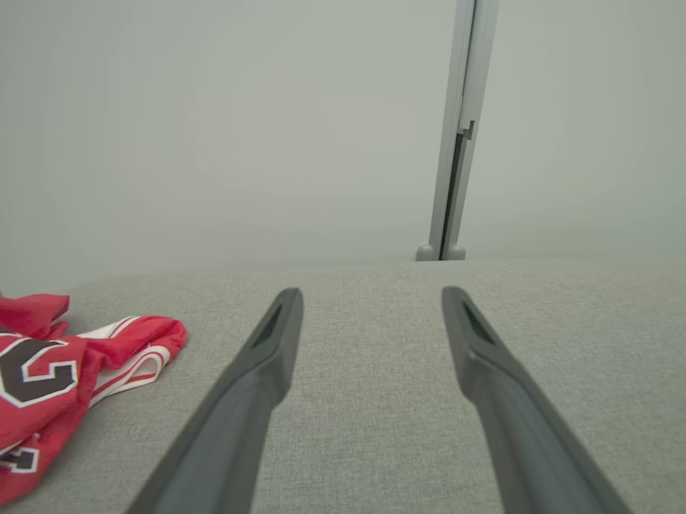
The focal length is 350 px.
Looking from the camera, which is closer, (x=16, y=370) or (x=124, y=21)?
(x=16, y=370)

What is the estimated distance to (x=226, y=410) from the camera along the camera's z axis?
0.065 metres

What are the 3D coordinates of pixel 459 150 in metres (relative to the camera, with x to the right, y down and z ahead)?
(0.240, -0.218, 0.708)

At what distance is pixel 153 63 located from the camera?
0.627 meters

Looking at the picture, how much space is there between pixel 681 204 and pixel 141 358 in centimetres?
107.7

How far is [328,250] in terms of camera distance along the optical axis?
0.793 m

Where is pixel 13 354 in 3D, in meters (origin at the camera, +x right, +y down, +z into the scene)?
(-0.195, 0.058, 0.217)

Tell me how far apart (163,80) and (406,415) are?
67.7 cm

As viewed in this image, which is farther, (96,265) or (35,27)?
(96,265)

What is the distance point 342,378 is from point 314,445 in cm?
5.7

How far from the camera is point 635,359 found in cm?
26.3

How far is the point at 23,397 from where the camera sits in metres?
0.203

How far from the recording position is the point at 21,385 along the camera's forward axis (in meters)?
0.207

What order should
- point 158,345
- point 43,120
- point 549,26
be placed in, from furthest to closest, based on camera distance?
point 43,120 → point 549,26 → point 158,345

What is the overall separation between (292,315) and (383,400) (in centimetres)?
17.7

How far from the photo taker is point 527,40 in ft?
1.971

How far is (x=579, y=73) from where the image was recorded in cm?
62.0

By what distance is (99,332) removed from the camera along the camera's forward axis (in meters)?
0.307

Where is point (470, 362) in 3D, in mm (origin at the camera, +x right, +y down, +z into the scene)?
(29, 24, 77)

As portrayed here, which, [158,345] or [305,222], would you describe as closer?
[158,345]

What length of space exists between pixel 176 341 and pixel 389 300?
197 mm

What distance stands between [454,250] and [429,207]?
128 millimetres

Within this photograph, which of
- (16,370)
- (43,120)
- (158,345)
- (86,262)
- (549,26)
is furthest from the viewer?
(86,262)
